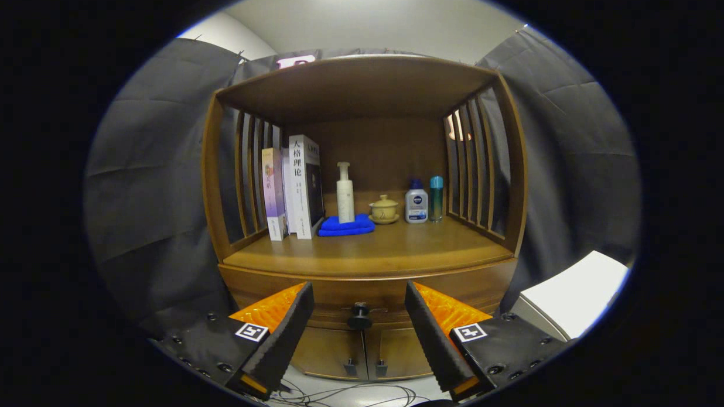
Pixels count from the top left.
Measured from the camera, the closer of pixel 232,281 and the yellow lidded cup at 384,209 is pixel 232,281.
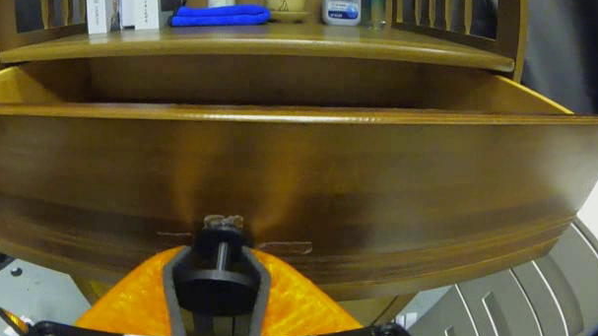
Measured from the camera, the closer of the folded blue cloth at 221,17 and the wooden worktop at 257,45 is the wooden worktop.
